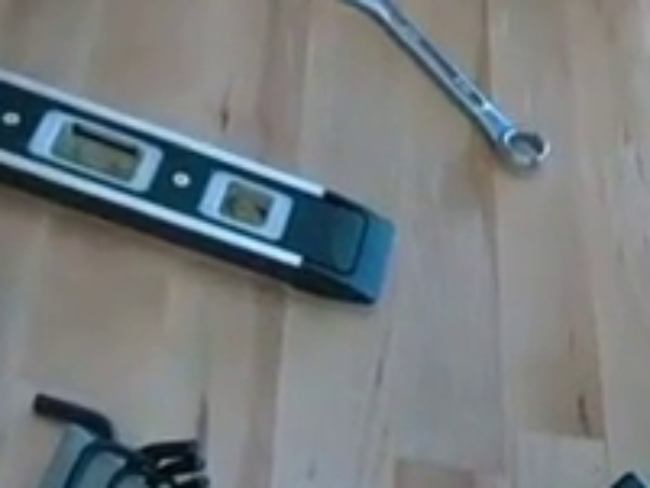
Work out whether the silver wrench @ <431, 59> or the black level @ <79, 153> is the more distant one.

The silver wrench

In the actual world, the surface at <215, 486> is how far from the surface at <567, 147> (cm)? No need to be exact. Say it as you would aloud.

Twenty-four centimetres

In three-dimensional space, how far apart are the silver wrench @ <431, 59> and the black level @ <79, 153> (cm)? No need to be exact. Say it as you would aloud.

Seventeen centimetres

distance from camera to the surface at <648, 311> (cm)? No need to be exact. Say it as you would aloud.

Forty-four centimetres

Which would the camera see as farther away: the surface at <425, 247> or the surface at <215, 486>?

The surface at <425, 247>

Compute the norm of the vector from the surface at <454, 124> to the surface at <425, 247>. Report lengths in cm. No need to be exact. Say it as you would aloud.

Seven centimetres

